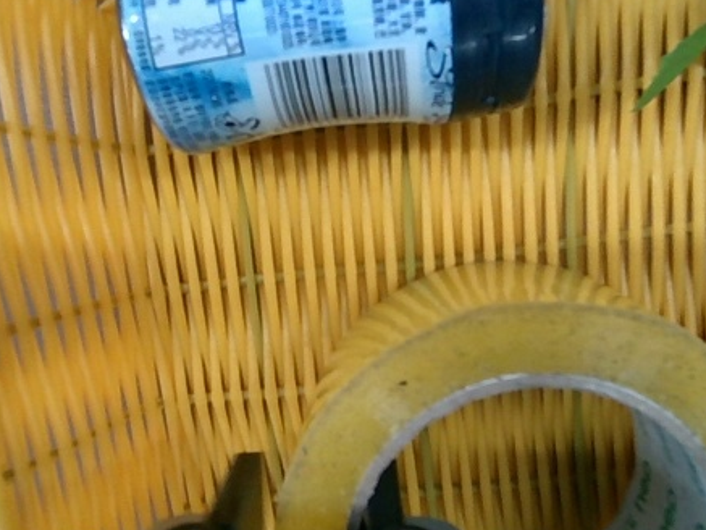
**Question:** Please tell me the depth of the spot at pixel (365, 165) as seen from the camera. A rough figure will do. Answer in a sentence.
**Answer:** I'd estimate 17 centimeters.

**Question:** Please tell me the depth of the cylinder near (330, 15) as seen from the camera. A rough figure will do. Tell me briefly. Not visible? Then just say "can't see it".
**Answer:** Looks like 11 centimeters.

